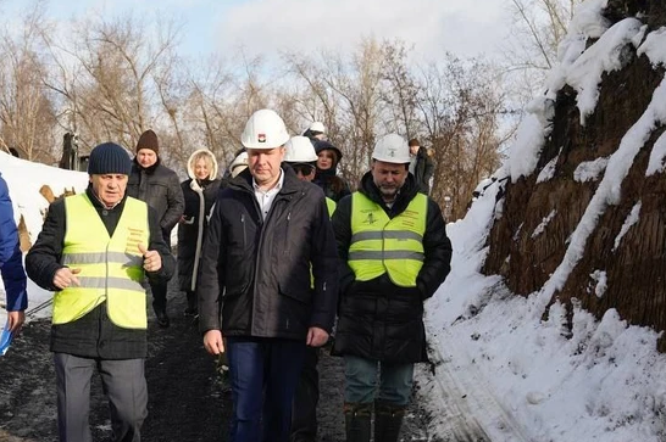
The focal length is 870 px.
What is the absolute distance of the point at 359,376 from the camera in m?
5.36

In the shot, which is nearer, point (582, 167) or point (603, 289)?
point (603, 289)

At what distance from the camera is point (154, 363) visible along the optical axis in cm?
835

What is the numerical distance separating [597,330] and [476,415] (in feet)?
3.52

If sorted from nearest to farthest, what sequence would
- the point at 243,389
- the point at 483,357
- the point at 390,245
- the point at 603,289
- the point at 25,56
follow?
the point at 243,389
the point at 390,245
the point at 603,289
the point at 483,357
the point at 25,56

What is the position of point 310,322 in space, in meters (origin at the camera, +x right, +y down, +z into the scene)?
(-0.13, 0.56, 4.80)

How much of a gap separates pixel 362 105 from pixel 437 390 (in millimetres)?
29947

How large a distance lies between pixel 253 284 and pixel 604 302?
315 cm

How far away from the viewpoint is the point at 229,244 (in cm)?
478

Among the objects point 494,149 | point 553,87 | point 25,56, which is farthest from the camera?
point 25,56

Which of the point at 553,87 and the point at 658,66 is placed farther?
the point at 553,87

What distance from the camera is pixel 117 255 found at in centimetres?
467

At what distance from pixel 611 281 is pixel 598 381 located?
1003 mm

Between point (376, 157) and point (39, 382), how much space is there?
158 inches

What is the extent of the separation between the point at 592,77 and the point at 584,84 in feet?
0.52

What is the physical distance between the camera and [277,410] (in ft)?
15.6

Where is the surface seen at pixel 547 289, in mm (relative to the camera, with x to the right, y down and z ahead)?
(1864, 596, 7815)

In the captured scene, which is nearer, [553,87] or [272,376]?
[272,376]

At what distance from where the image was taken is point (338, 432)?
21.1 ft

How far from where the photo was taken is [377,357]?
17.4 ft

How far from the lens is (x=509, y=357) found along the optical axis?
7486mm

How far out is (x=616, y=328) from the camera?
6221mm

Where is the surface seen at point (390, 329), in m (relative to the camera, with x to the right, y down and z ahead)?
(0.35, 0.66, 5.32)
